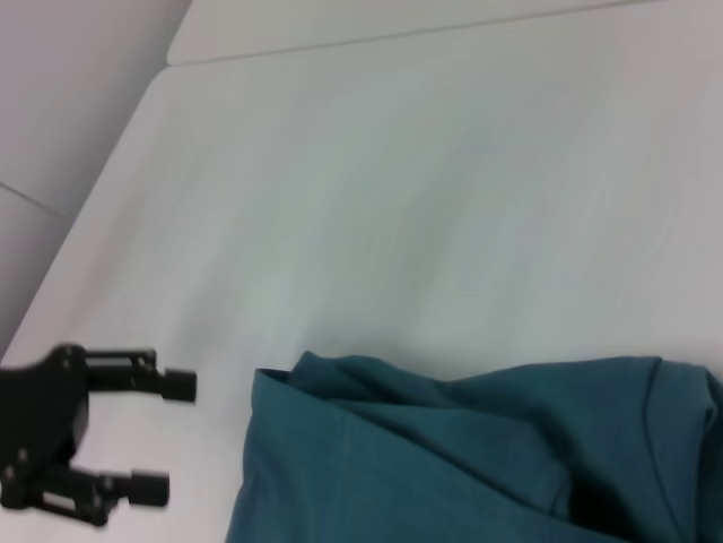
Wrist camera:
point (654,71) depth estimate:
14 inches.
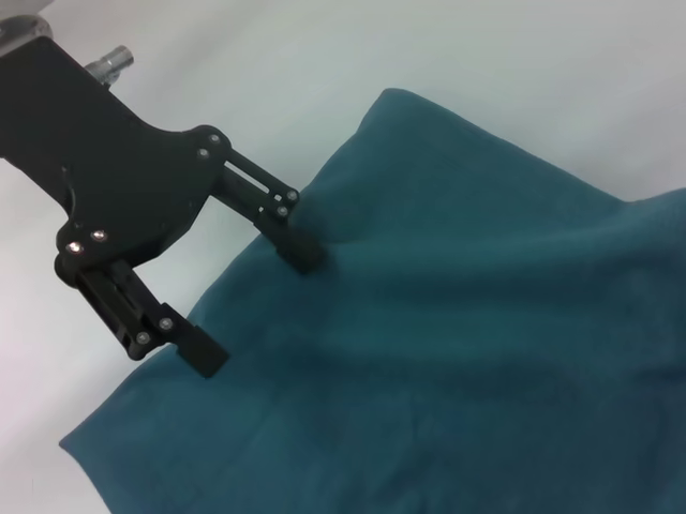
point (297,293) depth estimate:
13 inches.
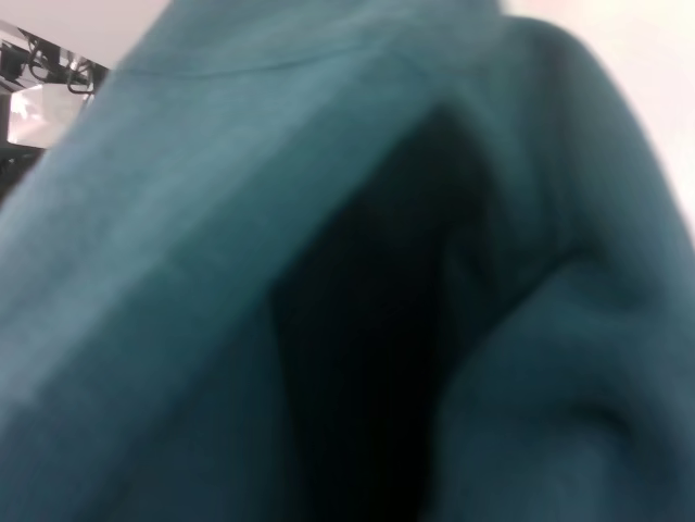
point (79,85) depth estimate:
59 inches.
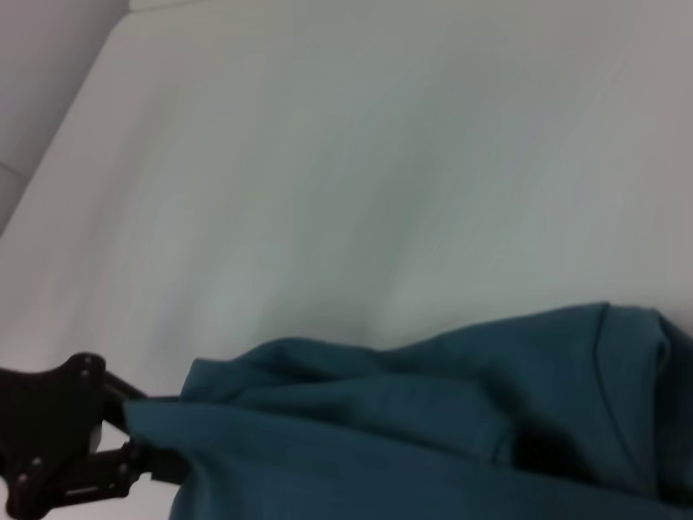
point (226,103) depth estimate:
23 inches.
